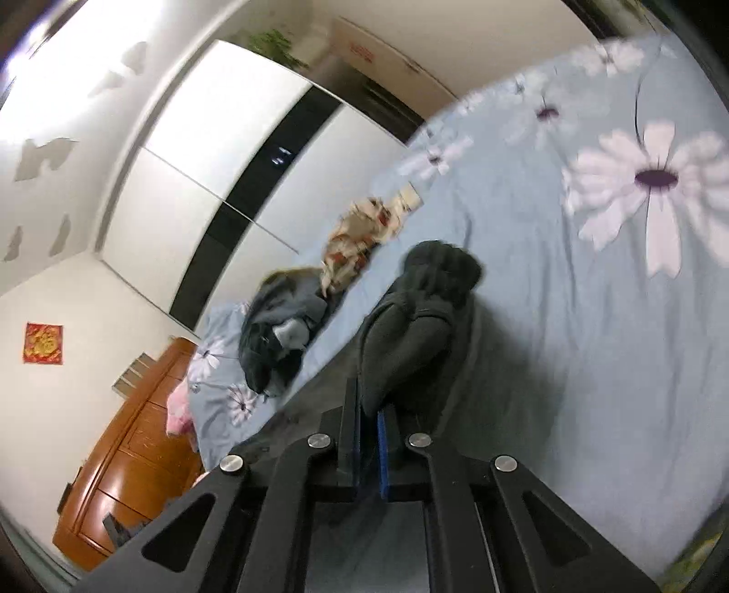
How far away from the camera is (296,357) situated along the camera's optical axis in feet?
2.276

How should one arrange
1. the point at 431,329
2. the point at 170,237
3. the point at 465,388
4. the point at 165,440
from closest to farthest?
the point at 431,329 → the point at 465,388 → the point at 165,440 → the point at 170,237

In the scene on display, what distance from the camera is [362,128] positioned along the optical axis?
1548mm

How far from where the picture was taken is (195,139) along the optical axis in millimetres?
1430

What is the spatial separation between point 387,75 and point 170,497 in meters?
3.768

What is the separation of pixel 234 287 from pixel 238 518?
83.09 inches

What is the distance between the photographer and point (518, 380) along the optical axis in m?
0.177

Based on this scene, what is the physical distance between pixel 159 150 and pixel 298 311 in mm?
1953

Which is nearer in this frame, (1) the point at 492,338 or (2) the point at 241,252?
(1) the point at 492,338

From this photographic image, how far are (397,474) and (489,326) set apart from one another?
0.646ft

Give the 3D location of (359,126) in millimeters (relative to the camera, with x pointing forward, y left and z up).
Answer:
(1540, 26, 1208)

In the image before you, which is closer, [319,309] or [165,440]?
[319,309]

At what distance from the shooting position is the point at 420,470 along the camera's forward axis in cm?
6.9

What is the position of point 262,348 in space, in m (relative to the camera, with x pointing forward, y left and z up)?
(0.647, 0.244, -0.086)

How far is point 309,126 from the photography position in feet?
4.948

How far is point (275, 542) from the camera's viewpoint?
0.133 ft

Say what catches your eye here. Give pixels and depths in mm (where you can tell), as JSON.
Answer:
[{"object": "light blue floral bedsheet", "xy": [569, 297], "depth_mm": 170}, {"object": "white wardrobe", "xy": [218, 151], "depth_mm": 1496}, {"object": "wooden headboard", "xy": [132, 470]}]

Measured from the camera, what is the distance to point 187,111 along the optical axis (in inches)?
51.90
